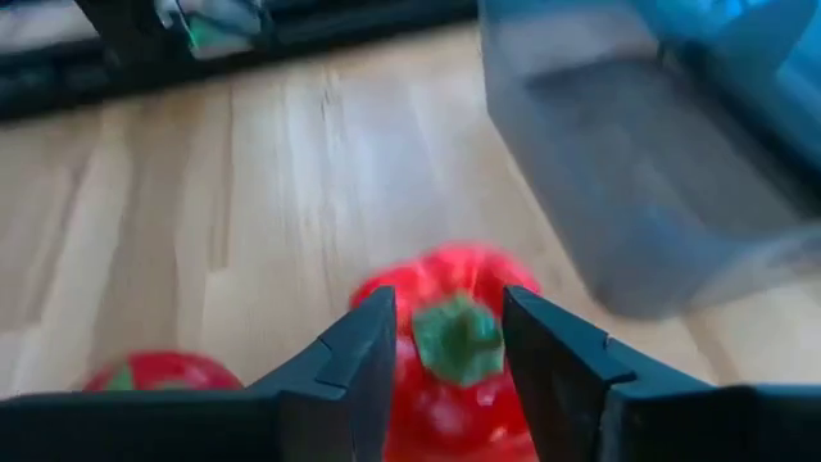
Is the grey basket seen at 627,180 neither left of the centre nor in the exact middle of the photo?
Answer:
Yes
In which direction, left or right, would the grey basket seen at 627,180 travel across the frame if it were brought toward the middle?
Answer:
Left
